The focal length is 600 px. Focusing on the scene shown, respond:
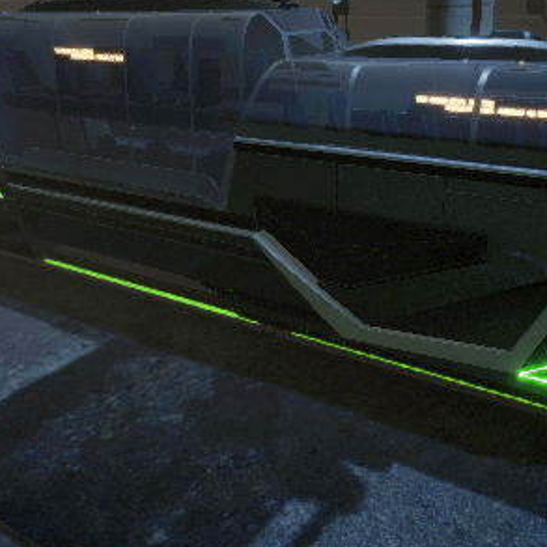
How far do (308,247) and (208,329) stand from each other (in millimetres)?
4554

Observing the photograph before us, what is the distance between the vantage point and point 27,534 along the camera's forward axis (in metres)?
8.33

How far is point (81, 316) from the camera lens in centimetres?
1438

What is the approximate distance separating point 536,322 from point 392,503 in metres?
3.20

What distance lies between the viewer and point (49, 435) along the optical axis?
10337mm

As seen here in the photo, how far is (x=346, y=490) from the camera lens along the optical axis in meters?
8.24

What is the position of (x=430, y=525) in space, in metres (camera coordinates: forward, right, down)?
(7.42, 2.10, 3.38)

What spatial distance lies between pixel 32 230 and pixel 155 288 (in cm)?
281

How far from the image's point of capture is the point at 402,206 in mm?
7912

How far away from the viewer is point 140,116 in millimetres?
10905

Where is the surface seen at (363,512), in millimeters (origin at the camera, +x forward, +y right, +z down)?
(7805, 1245, 3309)

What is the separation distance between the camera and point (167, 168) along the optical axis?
36.1 feet

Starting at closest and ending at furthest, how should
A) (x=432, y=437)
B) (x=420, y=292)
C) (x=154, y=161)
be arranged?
1. (x=420, y=292)
2. (x=432, y=437)
3. (x=154, y=161)

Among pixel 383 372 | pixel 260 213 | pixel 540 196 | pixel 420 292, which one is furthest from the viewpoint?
pixel 383 372

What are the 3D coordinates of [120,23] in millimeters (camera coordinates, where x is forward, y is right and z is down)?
(18782, -4076, -6867)

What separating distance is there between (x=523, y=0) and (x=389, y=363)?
695 inches

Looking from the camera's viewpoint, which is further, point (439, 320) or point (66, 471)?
point (66, 471)

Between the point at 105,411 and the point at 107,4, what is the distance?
7081mm

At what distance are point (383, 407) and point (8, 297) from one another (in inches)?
400

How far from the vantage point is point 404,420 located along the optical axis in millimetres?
9497

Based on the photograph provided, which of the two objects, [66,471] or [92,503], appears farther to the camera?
[66,471]

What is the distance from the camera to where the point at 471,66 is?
12565mm
